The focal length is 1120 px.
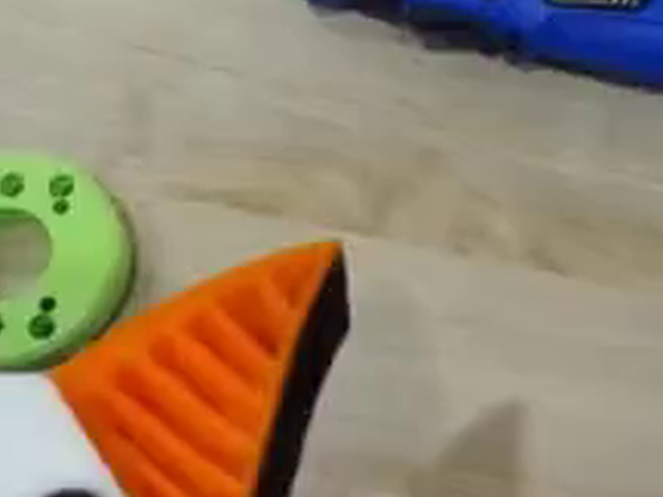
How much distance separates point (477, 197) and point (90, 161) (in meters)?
0.166

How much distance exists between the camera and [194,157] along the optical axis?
1.685 ft

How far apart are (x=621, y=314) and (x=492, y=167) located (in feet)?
0.289

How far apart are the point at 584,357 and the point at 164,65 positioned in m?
0.227

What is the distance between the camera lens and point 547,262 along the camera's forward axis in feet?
1.601

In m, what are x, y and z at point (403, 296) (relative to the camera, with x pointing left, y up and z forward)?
(-0.031, -0.020, 0.489)

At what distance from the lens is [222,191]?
0.509 metres

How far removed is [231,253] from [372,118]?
8.5cm

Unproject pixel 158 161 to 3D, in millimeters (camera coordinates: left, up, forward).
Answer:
(72, 38, 514)

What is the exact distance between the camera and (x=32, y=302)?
18.89 inches

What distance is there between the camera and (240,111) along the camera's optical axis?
20.38 inches

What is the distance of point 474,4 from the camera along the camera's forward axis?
0.484 m

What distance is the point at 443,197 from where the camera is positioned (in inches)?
19.67

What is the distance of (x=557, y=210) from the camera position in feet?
1.620

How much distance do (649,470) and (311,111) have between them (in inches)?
8.52

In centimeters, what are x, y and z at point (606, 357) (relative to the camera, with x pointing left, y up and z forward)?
(-11.7, -4.8, 47.4)

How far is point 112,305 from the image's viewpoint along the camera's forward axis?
486mm
